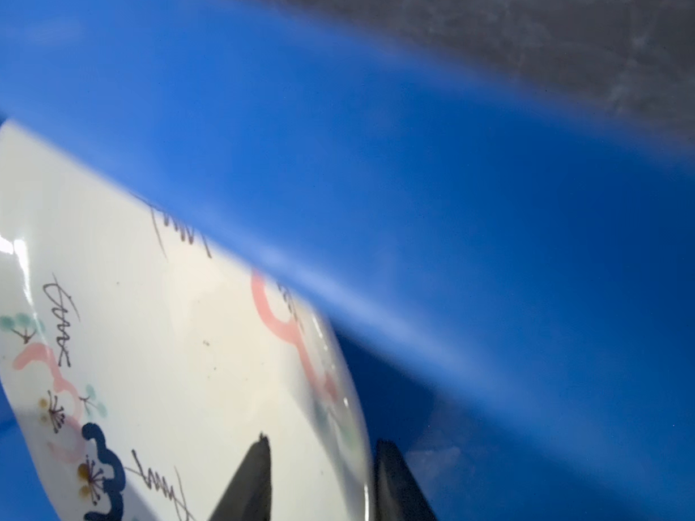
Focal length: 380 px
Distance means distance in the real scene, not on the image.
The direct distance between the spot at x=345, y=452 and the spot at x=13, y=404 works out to 7.5 in.
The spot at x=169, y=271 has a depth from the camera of 5.2 in.
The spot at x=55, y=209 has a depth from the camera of 5.9 in.
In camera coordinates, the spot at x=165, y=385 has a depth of 5.8 in.
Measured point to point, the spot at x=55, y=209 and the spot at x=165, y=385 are 3.2 in apart.
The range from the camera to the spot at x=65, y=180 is 5.6 in.
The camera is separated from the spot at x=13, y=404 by 7.3 in.
